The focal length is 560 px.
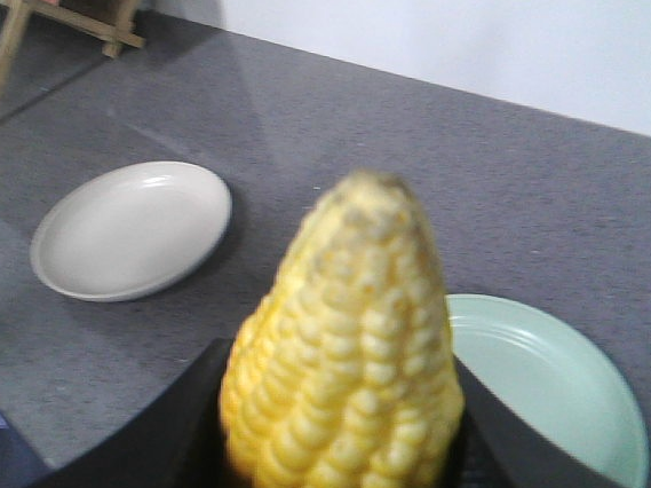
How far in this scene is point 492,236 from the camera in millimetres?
522

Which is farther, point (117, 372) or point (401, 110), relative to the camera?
point (401, 110)

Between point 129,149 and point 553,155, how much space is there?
51.3cm

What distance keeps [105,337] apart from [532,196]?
16.53 inches

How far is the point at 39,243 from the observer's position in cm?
58.1

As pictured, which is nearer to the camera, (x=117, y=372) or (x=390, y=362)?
(x=390, y=362)

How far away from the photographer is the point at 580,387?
395 mm

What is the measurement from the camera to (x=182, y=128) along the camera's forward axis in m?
0.754

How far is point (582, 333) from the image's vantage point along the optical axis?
0.435m

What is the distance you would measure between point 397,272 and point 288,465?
3.2cm

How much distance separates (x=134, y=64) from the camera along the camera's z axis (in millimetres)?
899

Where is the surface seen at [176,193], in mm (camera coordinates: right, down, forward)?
(-165, -57, 632)

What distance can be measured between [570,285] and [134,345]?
374 millimetres

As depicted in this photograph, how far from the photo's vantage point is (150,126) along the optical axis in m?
0.772

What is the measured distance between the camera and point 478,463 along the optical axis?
77 millimetres

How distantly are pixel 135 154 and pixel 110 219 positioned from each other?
5.58 inches

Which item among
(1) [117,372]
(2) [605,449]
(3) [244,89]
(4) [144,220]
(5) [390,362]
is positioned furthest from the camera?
(3) [244,89]

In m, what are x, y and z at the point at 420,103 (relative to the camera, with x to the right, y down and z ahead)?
(0.117, -0.173, 0.695)

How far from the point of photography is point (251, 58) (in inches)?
33.55

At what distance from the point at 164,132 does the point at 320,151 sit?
0.232m

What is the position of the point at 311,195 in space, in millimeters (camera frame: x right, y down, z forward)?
(-14, -53, 610)

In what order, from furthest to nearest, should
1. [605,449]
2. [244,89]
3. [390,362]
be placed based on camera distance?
[244,89] → [605,449] → [390,362]

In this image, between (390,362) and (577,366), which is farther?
(577,366)
